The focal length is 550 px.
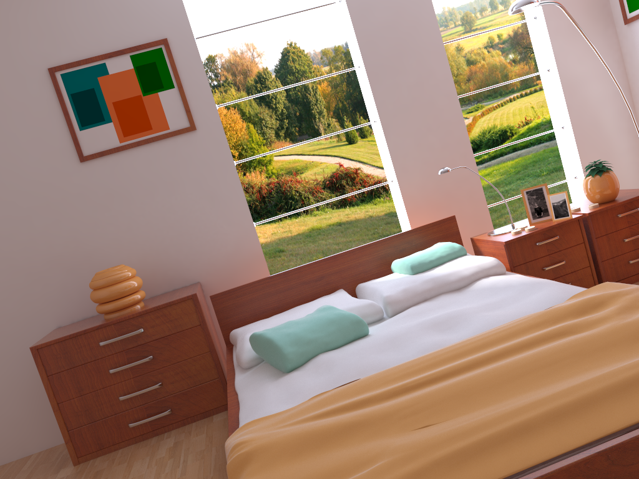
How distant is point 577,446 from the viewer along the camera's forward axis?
3.74 ft

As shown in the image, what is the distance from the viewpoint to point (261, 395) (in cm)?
195

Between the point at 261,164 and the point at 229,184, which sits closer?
the point at 229,184

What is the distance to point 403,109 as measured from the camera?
3.29 meters

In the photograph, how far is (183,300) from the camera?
2.73 m

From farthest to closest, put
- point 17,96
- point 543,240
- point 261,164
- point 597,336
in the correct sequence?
1. point 261,164
2. point 17,96
3. point 543,240
4. point 597,336

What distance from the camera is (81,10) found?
9.69 feet

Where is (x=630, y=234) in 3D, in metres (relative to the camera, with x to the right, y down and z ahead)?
(1.58, -0.03, 2.82)

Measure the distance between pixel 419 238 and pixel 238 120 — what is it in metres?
2.70

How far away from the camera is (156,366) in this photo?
2.73m

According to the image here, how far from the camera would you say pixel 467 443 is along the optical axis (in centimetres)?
122

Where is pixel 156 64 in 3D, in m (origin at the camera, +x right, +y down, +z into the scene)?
(-0.89, -0.96, 3.03)

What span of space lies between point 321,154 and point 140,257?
8.65 feet

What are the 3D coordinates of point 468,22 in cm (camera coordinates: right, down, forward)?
(140, -204, 519)

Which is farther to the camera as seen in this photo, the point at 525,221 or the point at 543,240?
the point at 525,221

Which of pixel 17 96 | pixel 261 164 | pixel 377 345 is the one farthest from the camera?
pixel 261 164

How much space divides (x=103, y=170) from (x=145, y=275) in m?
0.62

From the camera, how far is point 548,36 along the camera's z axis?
3430 mm

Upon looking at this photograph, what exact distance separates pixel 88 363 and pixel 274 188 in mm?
2895

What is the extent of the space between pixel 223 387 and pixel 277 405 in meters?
1.05

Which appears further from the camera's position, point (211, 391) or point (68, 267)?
point (68, 267)

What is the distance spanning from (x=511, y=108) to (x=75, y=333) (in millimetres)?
4319

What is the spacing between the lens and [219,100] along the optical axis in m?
5.11
